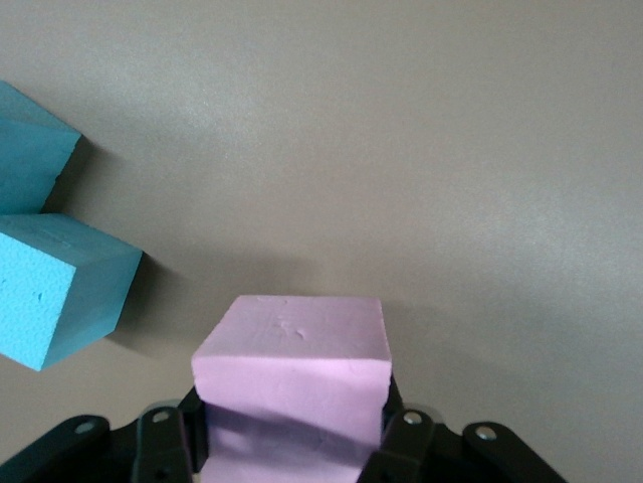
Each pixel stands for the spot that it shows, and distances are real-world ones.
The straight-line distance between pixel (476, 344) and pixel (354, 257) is 95 millimetres.
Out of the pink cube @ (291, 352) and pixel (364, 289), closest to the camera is the pink cube @ (291, 352).
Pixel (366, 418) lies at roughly 121 millimetres from the camera.
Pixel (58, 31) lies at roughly 231 millimetres from the camera.
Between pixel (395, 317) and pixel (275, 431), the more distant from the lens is pixel (395, 317).
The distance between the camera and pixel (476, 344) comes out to 244 millimetres.
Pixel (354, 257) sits 240 millimetres from the camera.
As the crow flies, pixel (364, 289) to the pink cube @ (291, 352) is 126 millimetres.
